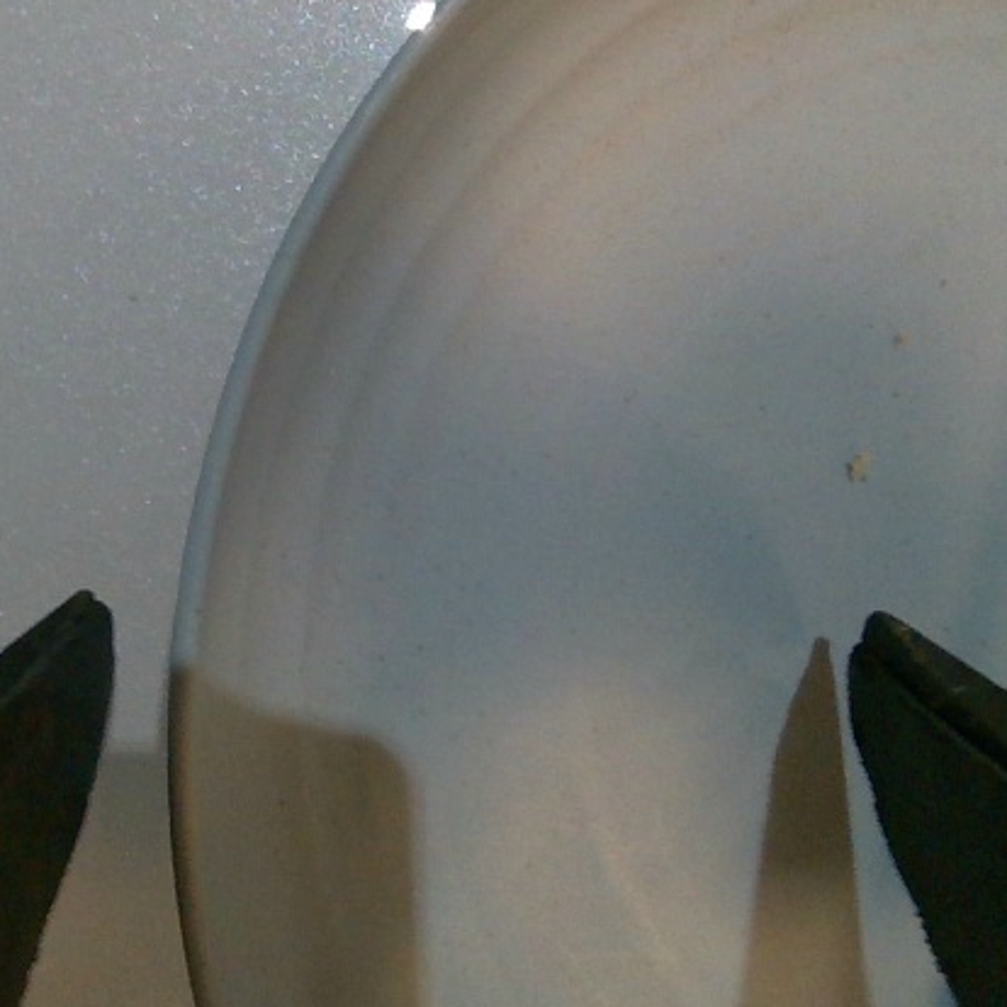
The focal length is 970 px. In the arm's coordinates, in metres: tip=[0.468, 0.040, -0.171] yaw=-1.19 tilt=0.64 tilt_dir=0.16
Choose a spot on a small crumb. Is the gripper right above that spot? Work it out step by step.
Small crumb: pixel (854, 468)
Spot straight below the gripper: (467, 639)
Gap right in the picture: about 0.043 m
Gap up in the picture: about 0.019 m
Picture right, in the arm's axes = (cos(yaw), sin(yaw)) = (cos(-1.19), sin(-1.19)) = (0.372, -0.928)
Picture up, in the arm's axes = (-sin(yaw), cos(yaw)) = (0.928, 0.372)
Move = gap right * picture right + gap up * picture up = 0.043 * (0.372, -0.928) + 0.019 * (0.928, 0.372) = (0.034, -0.033) m
Goal = tip + move = (0.468, 0.040) + (0.034, -0.033) = (0.502, 0.007) m
Distance to move = sqrt(0.034^2 + (-0.033)^2) = 0.047 m
Lined up (within 0.02 m)? 0.047 >= 0.02, so no
